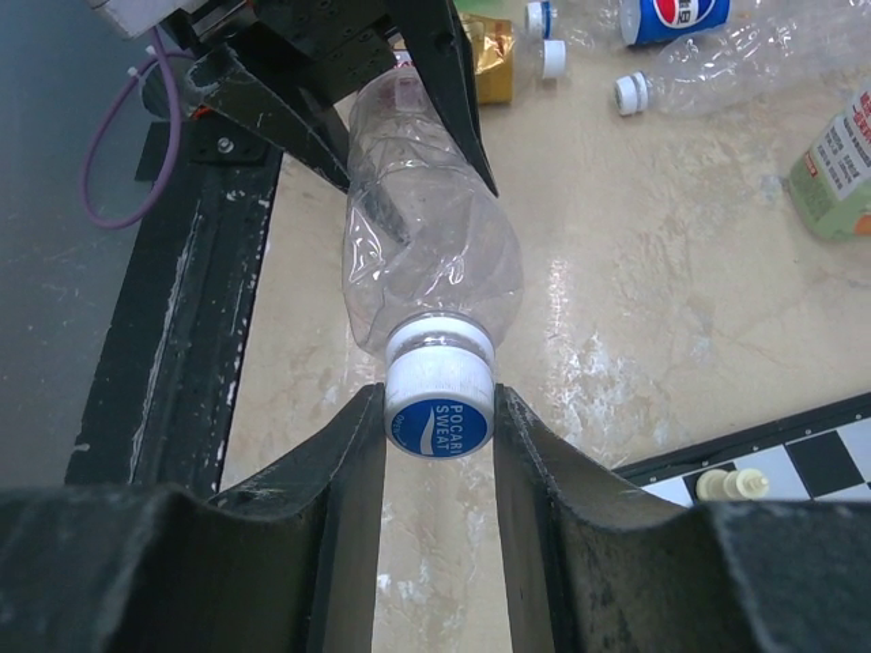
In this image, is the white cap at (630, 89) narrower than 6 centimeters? yes
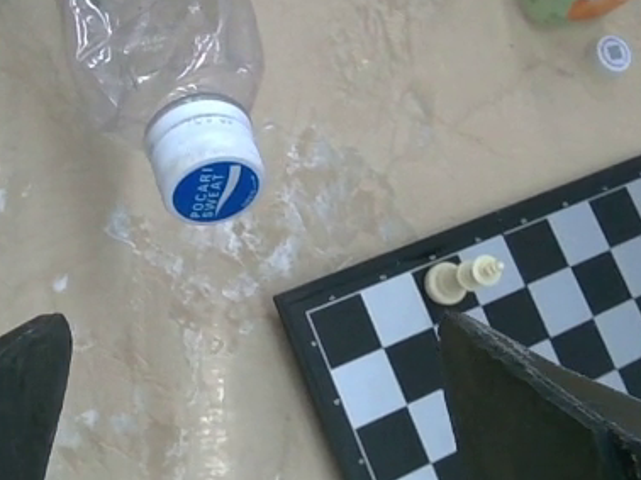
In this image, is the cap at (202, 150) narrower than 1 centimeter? no
